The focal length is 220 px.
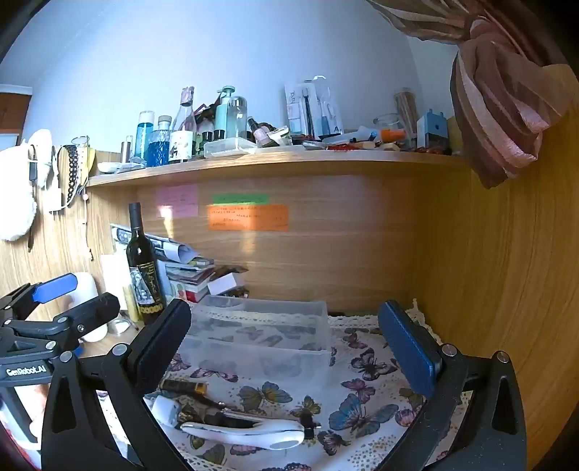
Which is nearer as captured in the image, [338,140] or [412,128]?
[338,140]

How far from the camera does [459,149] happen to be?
0.839ft

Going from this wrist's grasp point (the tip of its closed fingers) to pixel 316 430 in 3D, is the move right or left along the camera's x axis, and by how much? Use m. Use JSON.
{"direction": "right", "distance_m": 0.041}

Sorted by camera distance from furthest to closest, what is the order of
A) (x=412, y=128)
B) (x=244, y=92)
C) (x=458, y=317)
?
(x=244, y=92) → (x=412, y=128) → (x=458, y=317)

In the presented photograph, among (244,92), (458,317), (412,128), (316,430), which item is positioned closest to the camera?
(316,430)

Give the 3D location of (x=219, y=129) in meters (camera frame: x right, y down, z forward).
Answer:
(-0.126, -0.215, 0.385)

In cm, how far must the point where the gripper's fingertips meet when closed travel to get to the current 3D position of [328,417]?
23.2

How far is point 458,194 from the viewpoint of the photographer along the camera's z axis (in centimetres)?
27.8

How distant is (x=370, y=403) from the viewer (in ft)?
0.79

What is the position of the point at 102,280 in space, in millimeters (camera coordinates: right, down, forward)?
(-466, 103, 428)

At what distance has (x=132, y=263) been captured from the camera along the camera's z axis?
0.39 metres

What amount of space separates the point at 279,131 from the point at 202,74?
1.532ft

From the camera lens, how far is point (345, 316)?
476 millimetres

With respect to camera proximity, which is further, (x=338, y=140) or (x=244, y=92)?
(x=244, y=92)

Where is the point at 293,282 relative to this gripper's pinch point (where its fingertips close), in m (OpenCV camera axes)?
(0.022, 0.068, 0.417)

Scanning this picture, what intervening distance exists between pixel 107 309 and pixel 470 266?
0.42 m

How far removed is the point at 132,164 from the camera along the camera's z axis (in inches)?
13.97

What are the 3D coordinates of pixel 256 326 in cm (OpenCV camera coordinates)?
(-5.9, 18.8, 46.4)

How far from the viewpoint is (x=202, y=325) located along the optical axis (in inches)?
17.66

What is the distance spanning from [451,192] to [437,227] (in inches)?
3.33

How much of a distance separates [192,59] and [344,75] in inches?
18.09

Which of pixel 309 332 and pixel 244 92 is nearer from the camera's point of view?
pixel 309 332

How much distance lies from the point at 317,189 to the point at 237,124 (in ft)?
0.74

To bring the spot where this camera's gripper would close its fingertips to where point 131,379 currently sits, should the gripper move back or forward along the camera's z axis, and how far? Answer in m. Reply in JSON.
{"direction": "back", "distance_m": 0.077}

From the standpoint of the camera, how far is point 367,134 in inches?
11.15

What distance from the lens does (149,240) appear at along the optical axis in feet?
1.39

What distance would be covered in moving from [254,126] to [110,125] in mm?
628
